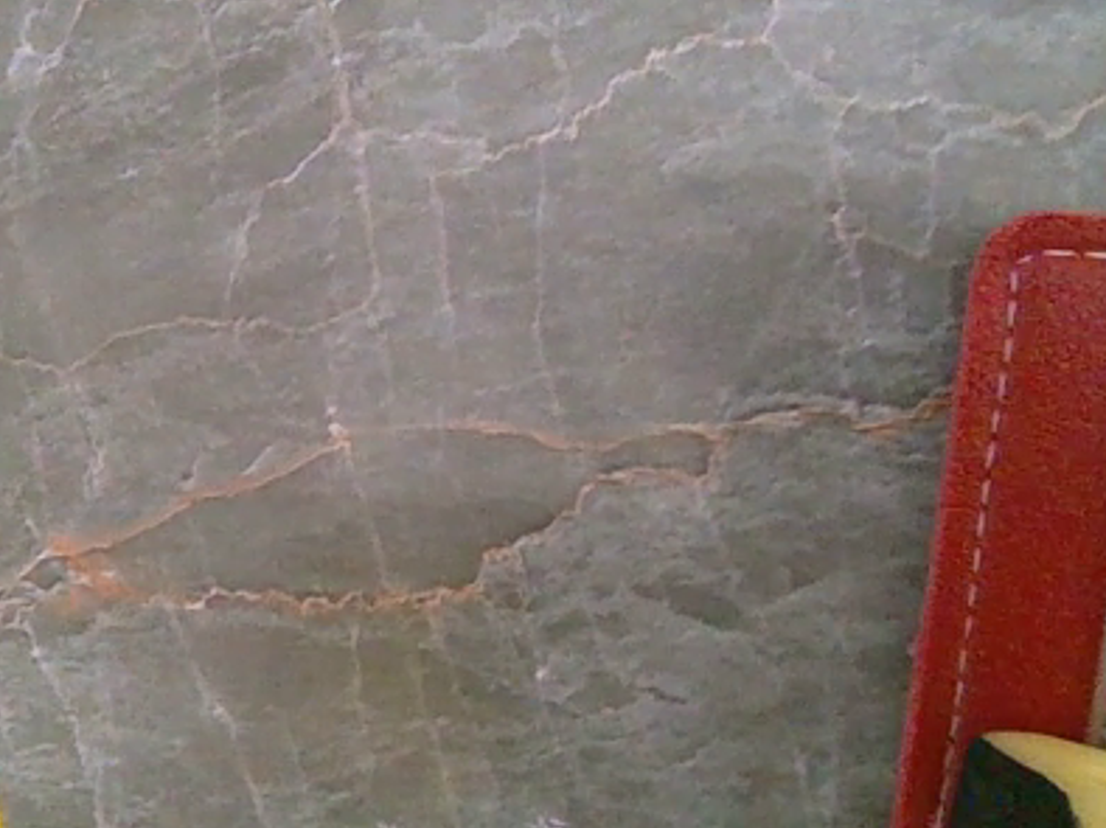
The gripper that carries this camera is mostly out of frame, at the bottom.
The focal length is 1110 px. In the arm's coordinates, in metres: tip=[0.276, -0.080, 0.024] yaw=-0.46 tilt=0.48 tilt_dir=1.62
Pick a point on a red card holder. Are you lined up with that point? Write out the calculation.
Red card holder: at (1070, 293)
Where the gripper would land: (517, 731)
Gap right in the picture ≈ 0.048 m
Gap up in the picture ≈ 0.041 m
Picture right, in the arm's axes = (cos(yaw), sin(yaw)) = (cos(-0.46), sin(-0.46)) = (0.896, -0.444)
Picture up, in the arm's axes = (-sin(yaw), cos(yaw)) = (0.444, 0.896)
Move = gap right * picture right + gap up * picture up = 0.048 * (0.896, -0.444) + 0.041 * (0.444, 0.896) = (0.061, 0.015) m
Target = tip + move = (0.276, -0.080) + (0.061, 0.015) = (0.337, -0.065) m
Length of the move = sqrt(0.061^2 + 0.015^2) = 0.063 m
Lined up (within 0.02 m)? 0.063 >= 0.02, so no
